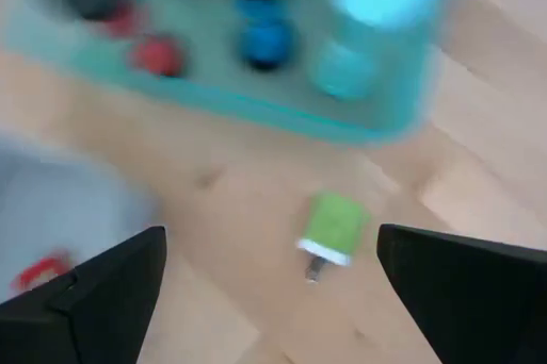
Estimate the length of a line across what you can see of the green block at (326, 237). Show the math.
Real size ≈ 3.3 cm
Endpoints: (304, 229), (355, 248)
Size in the image = √((355 - 304)² + (248 - 229)²) = 54 px
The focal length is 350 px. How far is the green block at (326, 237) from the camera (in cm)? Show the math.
Depth = focal length · real size / size in the image = 350 · 3.3 / 54 = 21.4 cm
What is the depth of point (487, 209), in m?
0.233
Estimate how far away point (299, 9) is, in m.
0.260
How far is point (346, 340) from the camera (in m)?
0.236
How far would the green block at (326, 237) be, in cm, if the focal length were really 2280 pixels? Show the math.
Depth = focal length · real size / size in the image = 2280 · 3.3 / 54 = 139.3 cm
